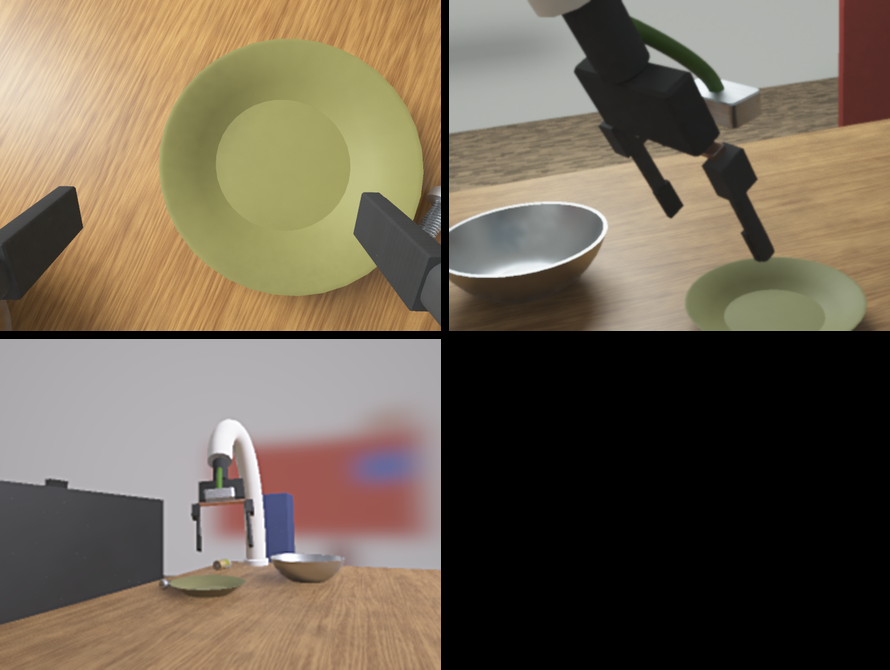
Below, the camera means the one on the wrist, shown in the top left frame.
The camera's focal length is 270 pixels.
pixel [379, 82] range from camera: 180 mm
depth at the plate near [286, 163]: 196 mm
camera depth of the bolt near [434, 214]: 173 mm
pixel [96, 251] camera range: 202 mm
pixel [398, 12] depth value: 209 mm
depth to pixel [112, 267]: 199 mm
